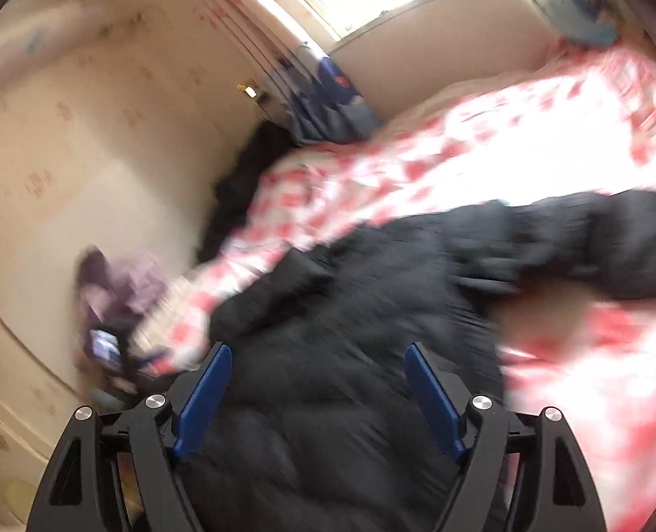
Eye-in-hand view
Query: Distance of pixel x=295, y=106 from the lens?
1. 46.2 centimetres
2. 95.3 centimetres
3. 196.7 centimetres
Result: 2
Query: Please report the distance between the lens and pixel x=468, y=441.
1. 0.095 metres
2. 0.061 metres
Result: 2
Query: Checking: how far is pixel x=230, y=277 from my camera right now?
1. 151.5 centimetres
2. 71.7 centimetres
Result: 2
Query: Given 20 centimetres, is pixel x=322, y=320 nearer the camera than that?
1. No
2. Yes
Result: 1
